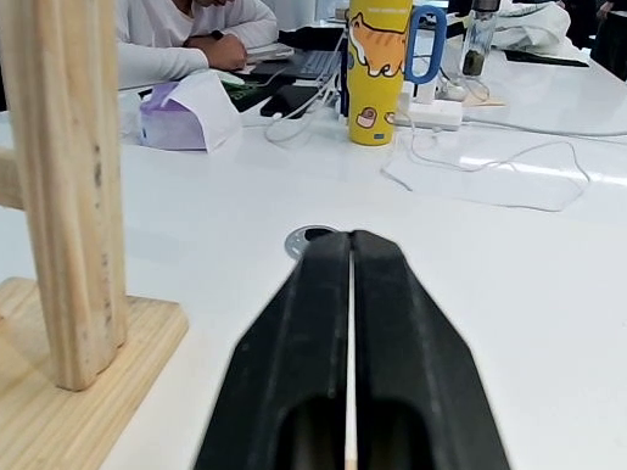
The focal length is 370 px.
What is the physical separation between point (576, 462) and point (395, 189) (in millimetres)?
316

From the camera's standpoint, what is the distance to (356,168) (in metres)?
0.49

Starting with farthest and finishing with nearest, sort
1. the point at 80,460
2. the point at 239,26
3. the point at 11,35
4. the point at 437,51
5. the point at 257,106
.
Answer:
the point at 239,26 > the point at 257,106 > the point at 437,51 > the point at 80,460 > the point at 11,35

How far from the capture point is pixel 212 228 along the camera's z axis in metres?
0.38

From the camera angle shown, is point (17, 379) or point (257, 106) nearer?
point (17, 379)

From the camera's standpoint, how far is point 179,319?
0.831 feet

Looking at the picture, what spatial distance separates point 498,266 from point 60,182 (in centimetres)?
31.8

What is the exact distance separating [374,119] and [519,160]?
218 mm

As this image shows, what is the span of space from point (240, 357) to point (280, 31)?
4.859ft

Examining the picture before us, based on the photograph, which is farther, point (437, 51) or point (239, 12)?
point (239, 12)

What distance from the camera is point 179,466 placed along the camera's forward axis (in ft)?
0.63

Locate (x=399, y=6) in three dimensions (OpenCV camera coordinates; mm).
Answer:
(109, -287, 456)

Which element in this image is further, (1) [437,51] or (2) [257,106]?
(2) [257,106]

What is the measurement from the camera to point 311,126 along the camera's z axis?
64.0 centimetres

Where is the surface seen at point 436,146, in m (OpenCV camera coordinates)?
(0.192, -0.138, 0.562)

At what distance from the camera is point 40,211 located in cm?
15.4

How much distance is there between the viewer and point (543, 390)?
0.22 metres

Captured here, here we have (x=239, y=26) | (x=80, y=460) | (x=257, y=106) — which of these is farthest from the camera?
(x=239, y=26)

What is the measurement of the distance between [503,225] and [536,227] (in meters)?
0.03

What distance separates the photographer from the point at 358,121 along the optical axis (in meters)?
0.55

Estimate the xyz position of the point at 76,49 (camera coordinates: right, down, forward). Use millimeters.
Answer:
(-83, -65, 135)

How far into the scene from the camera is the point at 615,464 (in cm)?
18.4
